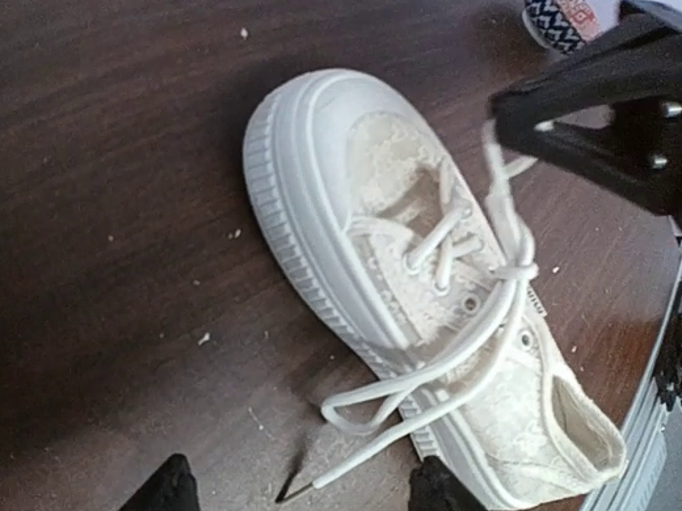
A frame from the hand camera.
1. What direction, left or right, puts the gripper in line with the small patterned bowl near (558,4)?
right
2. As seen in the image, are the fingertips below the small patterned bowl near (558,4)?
yes
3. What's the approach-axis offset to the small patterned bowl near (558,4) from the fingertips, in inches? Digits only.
12.6
